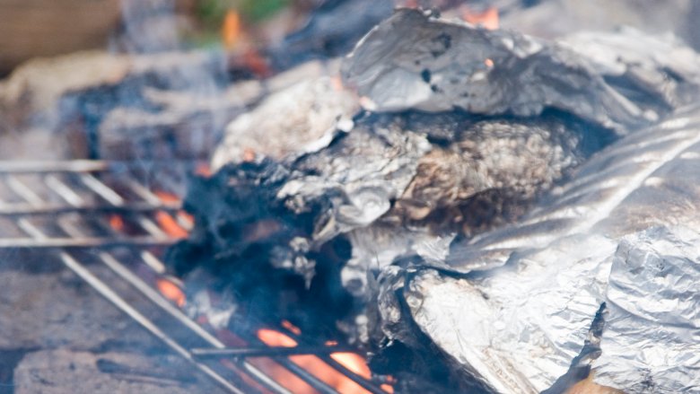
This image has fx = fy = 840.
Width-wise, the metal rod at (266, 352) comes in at 0.2 inches.
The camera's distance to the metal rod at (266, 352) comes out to 20.9 inches.
